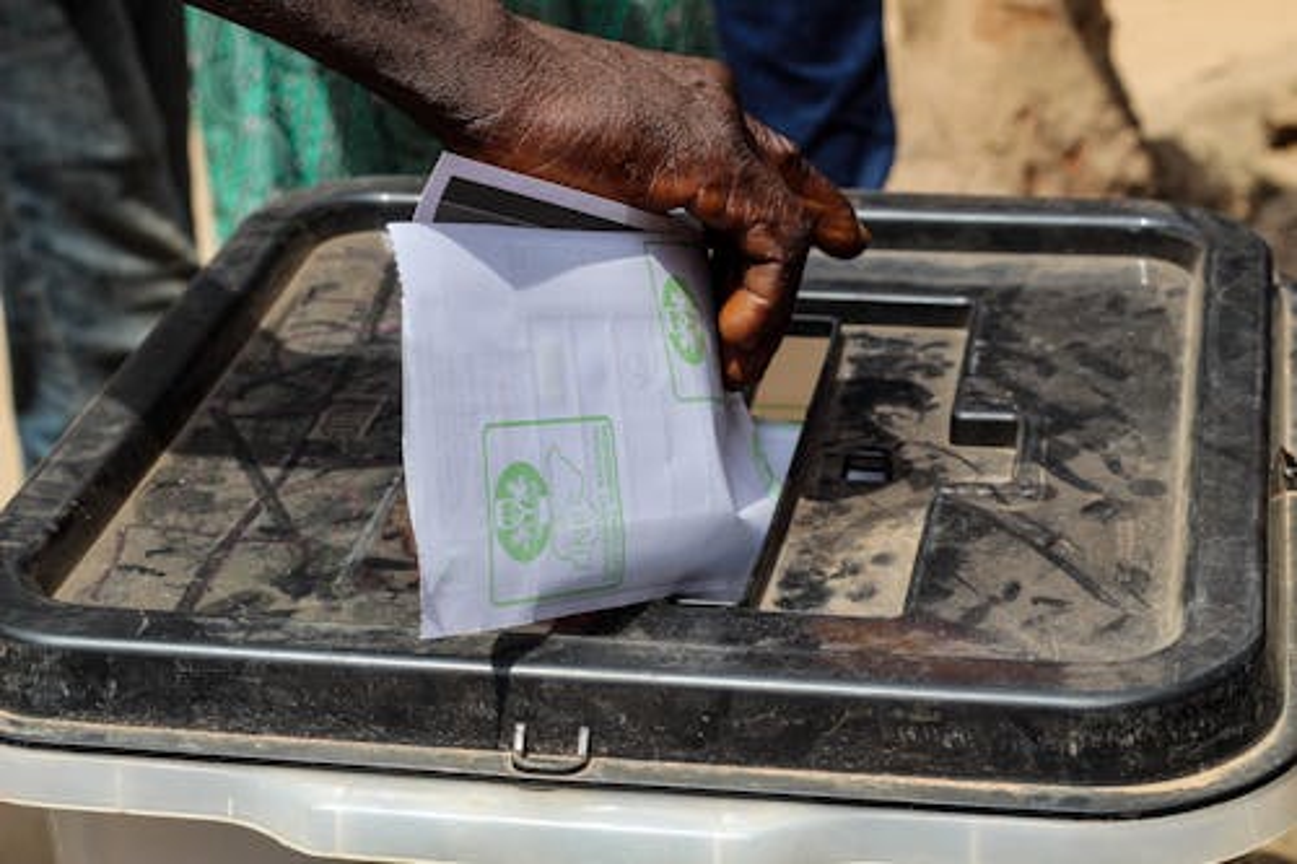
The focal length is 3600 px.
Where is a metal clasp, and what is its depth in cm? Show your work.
Pixel: (548, 761)
Opposite edges: (509, 753), (587, 756)
Apparent size = √((587 - 509)² + (756 - 753)²) = 78 px
Physical size ≈ 2.9 cm
Distance from the camera = focal length × physical size / apparent size = 3600 × 2.9 / 78 = 133.8 cm
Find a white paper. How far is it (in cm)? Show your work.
Pixel: (566, 419)
Opposite edges: (494, 169), (623, 600)
Apparent size = √((623 - 494)² + (600 - 169)²) = 450 px
Physical size ≈ 17.0 cm
Distance from the camera = focal length × physical size / apparent size = 3600 × 17.0 / 450 = 136.0 cm
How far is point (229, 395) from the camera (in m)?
1.598
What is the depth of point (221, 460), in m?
1.545
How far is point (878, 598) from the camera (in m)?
1.423
